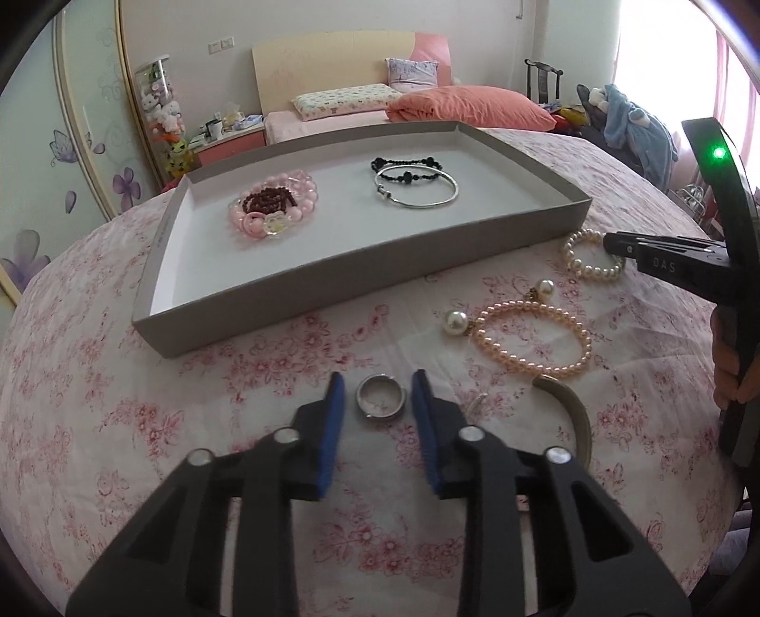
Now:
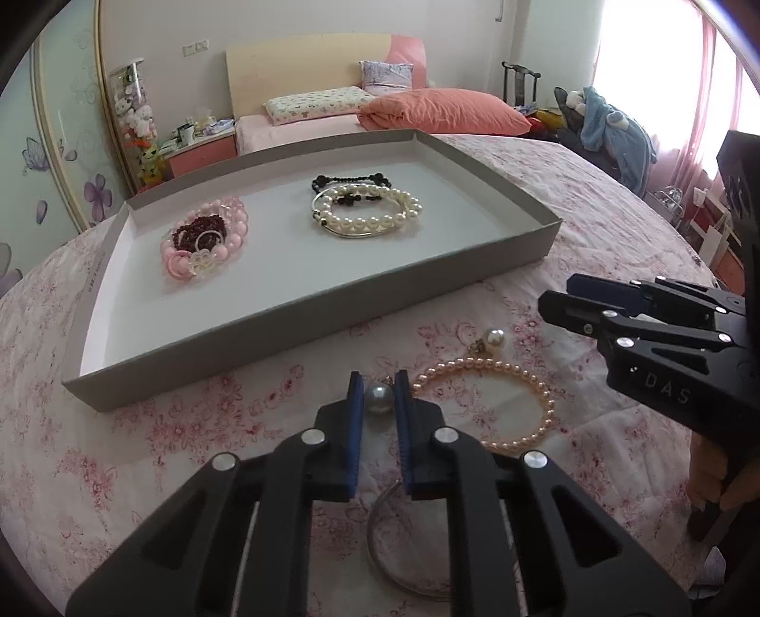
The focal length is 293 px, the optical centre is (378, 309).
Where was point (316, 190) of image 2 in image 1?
[375, 170]
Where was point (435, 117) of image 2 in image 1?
[463, 113]
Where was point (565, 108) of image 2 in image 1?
[588, 105]
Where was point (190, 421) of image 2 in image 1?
[275, 357]
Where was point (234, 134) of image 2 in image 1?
[263, 129]
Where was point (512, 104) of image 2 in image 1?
[536, 101]
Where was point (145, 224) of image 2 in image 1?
[205, 197]
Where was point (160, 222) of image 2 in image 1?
[222, 194]
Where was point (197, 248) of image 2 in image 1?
[270, 212]
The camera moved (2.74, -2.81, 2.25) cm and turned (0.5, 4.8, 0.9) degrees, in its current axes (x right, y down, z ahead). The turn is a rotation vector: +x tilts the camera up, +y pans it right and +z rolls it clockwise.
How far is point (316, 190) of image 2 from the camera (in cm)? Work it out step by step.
Same point in image 1: (375, 170)
Lens distortion: too large to triangulate
Estimated depth ≈ 22.9 cm
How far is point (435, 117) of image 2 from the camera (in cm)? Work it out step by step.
Same point in image 1: (463, 113)
Lens distortion: too large to triangulate
Estimated depth ≈ 95.0 cm
